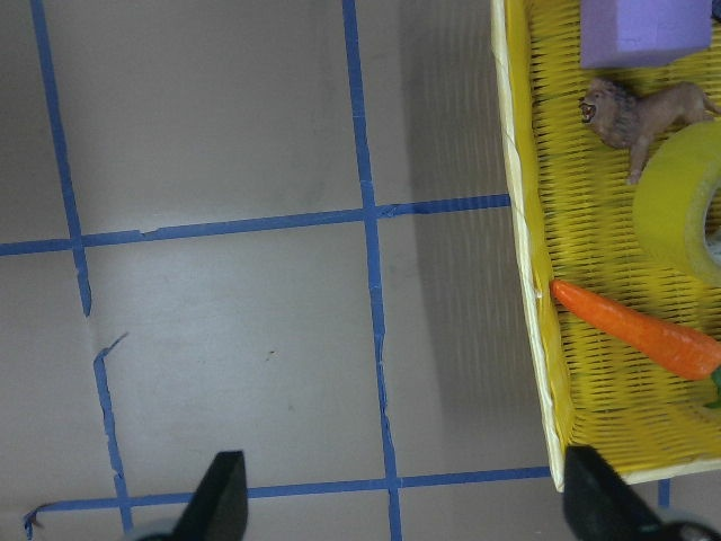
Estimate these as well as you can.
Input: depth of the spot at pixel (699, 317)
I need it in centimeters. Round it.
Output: Around 42 cm.
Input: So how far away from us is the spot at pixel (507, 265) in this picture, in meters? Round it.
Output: Around 0.42 m.
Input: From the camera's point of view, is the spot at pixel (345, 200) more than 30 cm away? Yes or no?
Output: Yes.
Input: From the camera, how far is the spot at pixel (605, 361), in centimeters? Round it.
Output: Around 42 cm.
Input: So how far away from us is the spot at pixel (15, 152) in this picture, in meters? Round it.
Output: Around 0.42 m.
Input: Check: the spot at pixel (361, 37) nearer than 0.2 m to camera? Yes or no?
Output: No.
